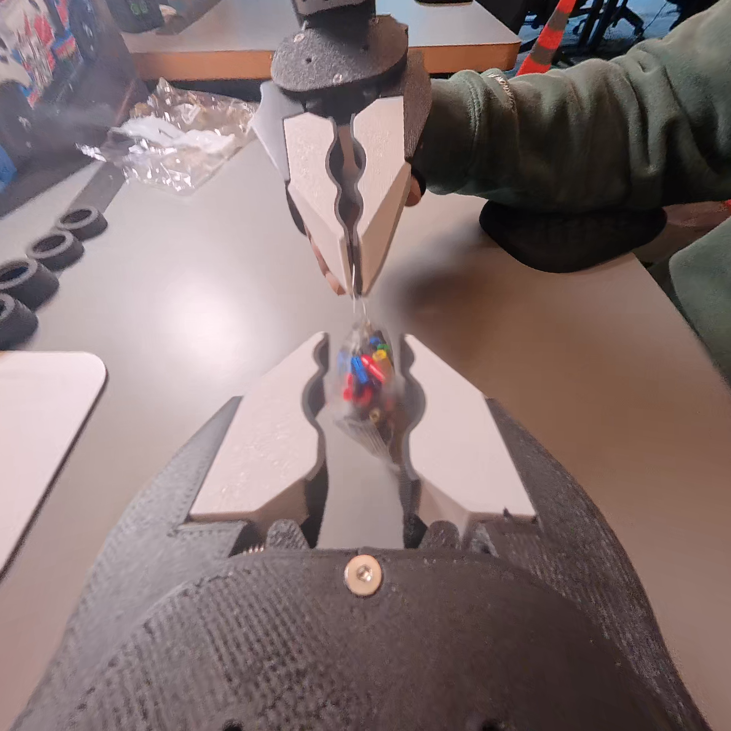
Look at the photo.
**Find the distance between the surface at x=366, y=492 and the surface at x=722, y=604.**
about 19.1 cm

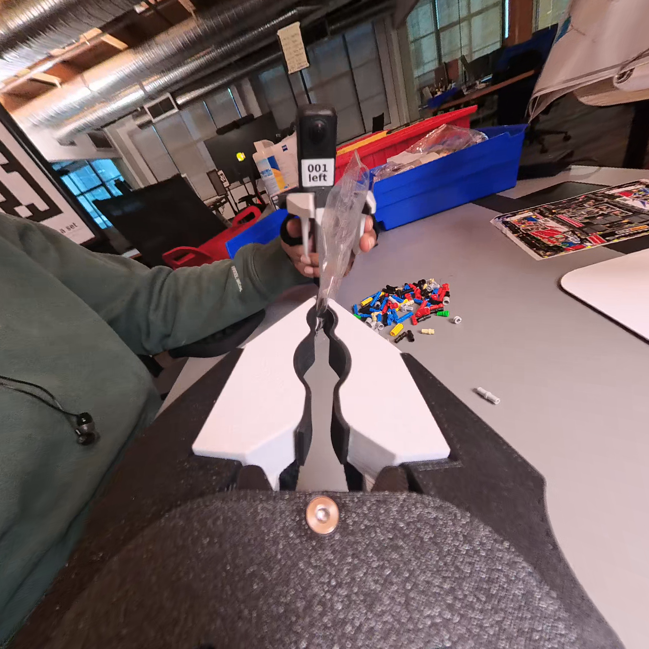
**Find the distance between the grey table at pixel x=491, y=333 and the surface at x=323, y=228.**
about 21.1 cm

